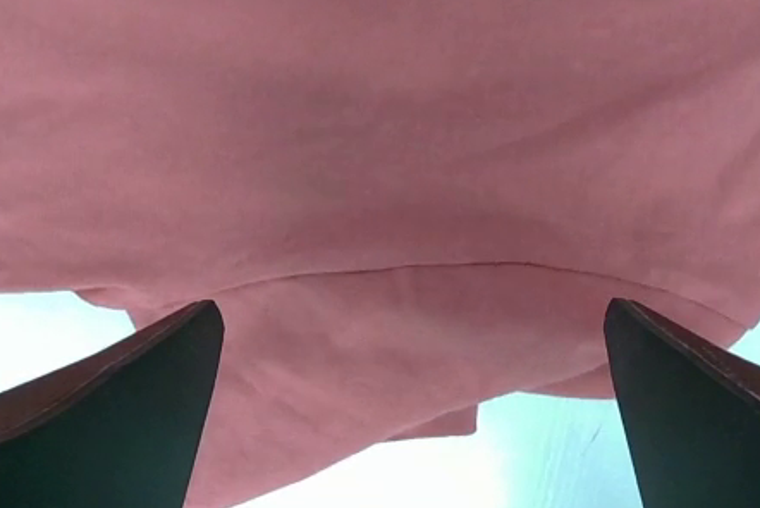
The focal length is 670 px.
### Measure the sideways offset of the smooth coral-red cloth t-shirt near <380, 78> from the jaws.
Left by 10 mm

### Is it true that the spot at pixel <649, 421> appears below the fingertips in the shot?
Yes

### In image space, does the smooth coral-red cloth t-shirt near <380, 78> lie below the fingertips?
No

